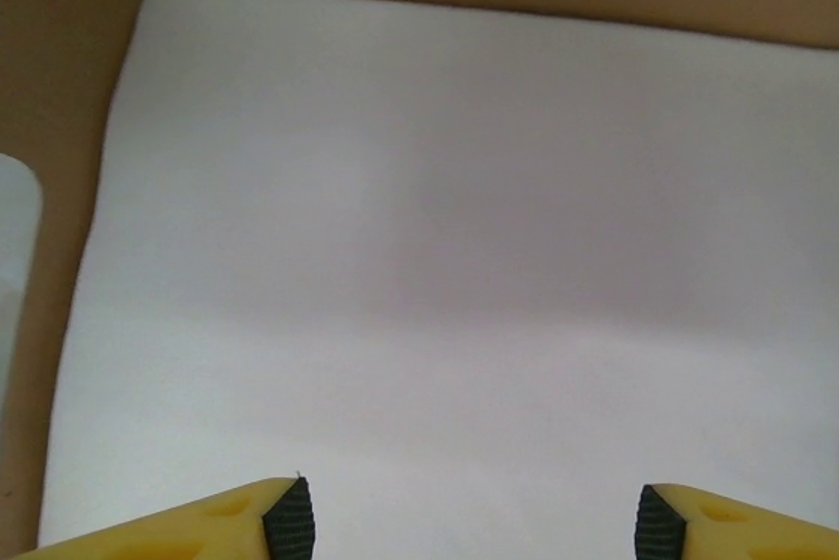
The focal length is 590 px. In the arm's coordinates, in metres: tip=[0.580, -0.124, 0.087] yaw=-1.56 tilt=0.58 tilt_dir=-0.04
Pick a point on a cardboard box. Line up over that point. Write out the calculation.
Cardboard box: pixel (59, 153)
Where the gripper would land: (467, 459)
Error right in the image: about -0.100 m
Error up in the image: about 0.073 m
Image right, in the arm's axes = (cos(yaw), sin(yaw)) = (cos(-1.56), sin(-1.56)) = (0.011, -1.000)
Image up, in the arm's axes = (-sin(yaw), cos(yaw)) = (1.000, 0.011)
Move = error right * image right + error up * image up = -0.100 * (0.011, -1.000) + 0.073 * (1.000, 0.011) = (0.072, 0.101) m
Goal = tip + move = (0.580, -0.124) + (0.072, 0.101) = (0.652, -0.023) m
Length of the move = sqrt(0.072^2 + 0.101^2) = 0.124 m
Lined up before the move (within 0.02 m)? 0.124 >= 0.02, so no
